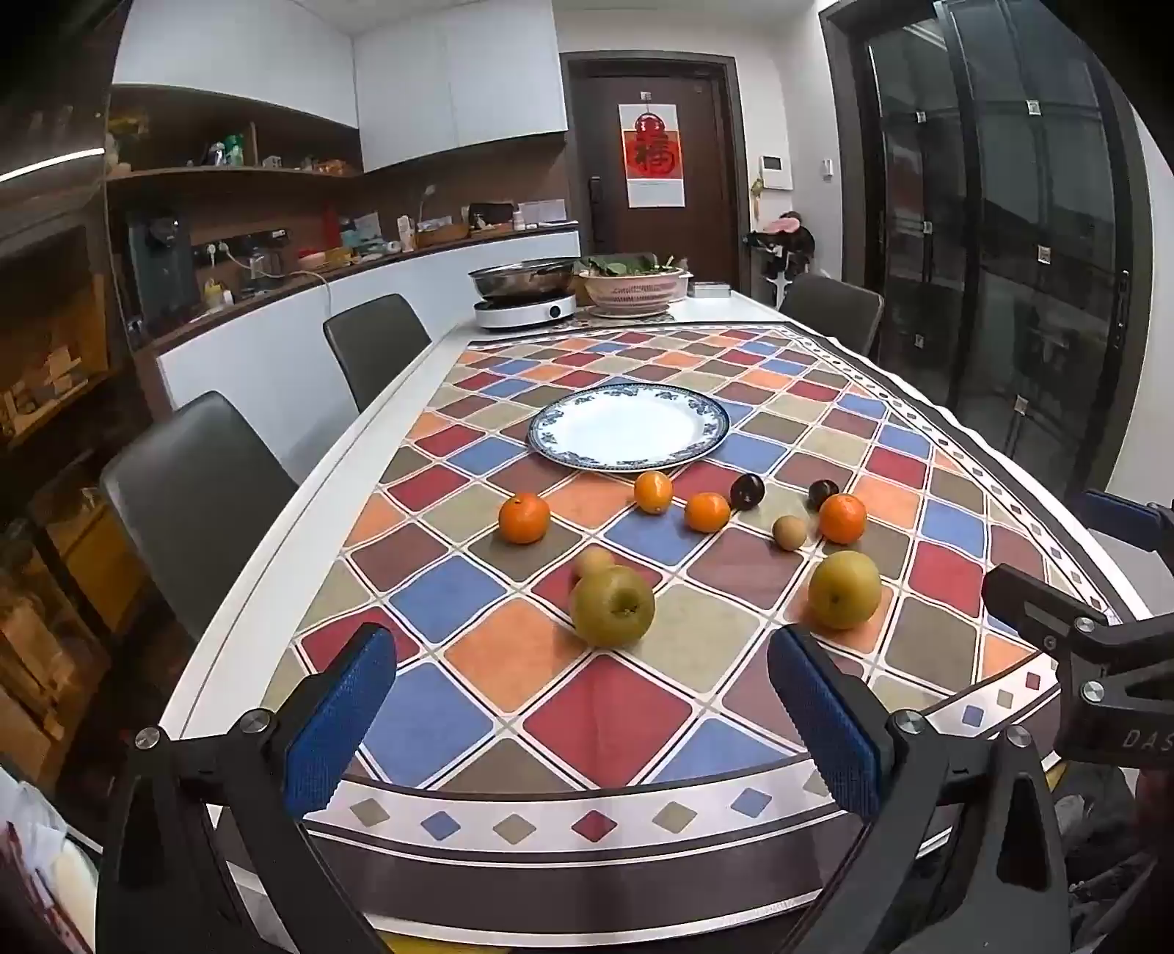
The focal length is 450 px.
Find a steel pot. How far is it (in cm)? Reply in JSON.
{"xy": [536, 279], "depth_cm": 91.6}
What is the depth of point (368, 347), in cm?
97.4
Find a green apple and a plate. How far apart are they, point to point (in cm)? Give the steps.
Green apple: pixel (613, 604), depth ≈ 24.3 cm
Plate: pixel (621, 428), depth ≈ 49.9 cm
Difference across the image ≈ 13.8 cm
Depth difference = 49.9 - 24.3 = 25.6 cm
Straight-line distance = sqrt(difference across the image^2 + depth difference^2) = sqrt(13.8^2 + 25.6^2) = 29.1 cm
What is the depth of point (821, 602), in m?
0.240
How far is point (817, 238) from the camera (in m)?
1.846
